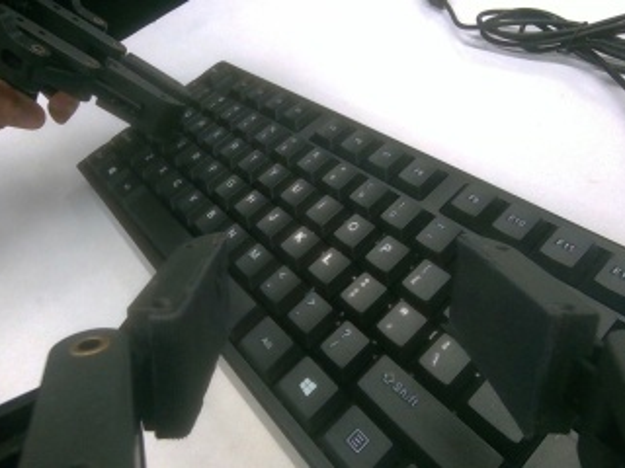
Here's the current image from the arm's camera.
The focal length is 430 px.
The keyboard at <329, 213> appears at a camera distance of 18.9 cm.
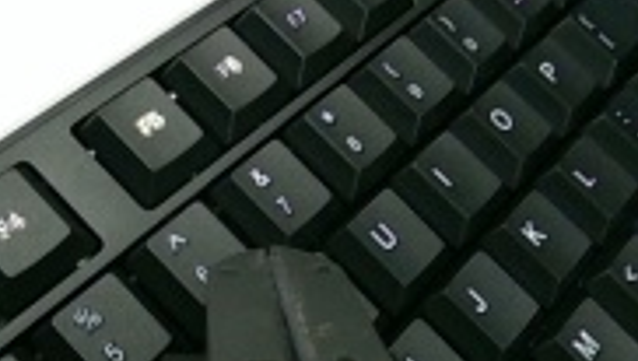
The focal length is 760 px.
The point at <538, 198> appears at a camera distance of 14.7 cm.
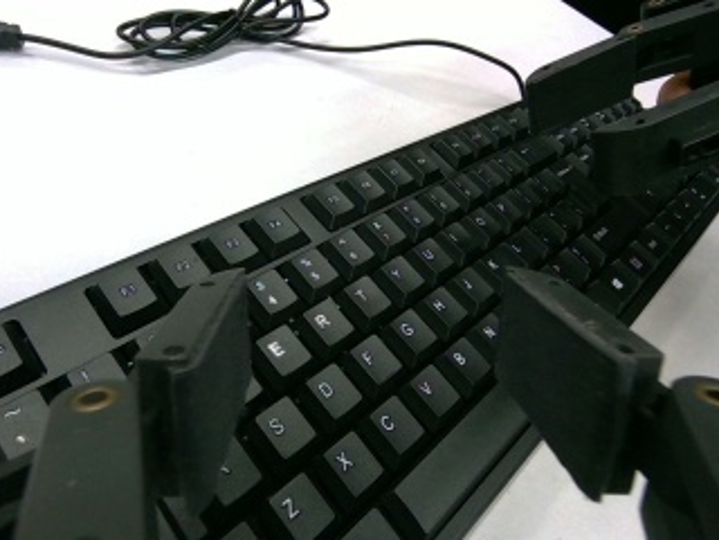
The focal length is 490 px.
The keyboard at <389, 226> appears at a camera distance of 19.6 cm.
